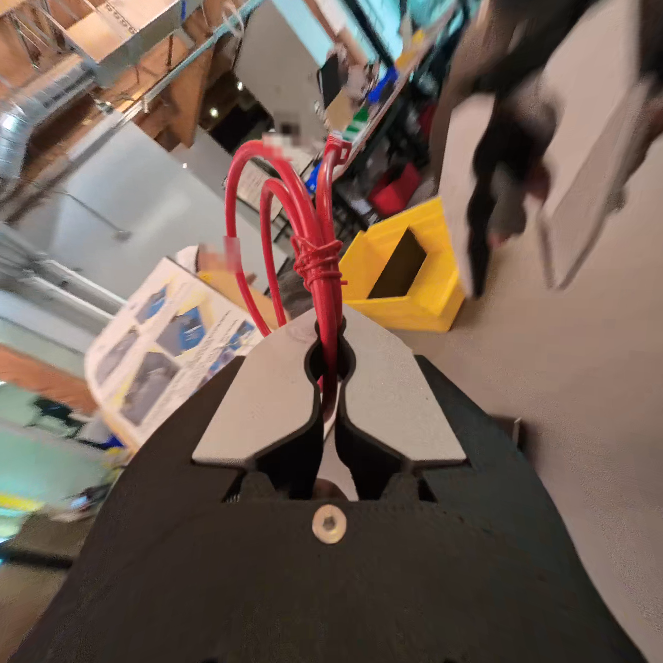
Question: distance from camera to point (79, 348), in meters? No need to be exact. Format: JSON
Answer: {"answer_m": 3.13}

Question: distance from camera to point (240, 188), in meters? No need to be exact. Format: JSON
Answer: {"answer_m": 1.53}

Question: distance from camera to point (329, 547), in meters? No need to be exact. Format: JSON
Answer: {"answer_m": 0.05}

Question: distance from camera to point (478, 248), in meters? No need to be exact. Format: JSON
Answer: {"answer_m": 0.12}

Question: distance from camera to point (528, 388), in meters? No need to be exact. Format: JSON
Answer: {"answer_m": 0.29}

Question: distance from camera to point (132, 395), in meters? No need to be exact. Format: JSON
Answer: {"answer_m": 0.49}

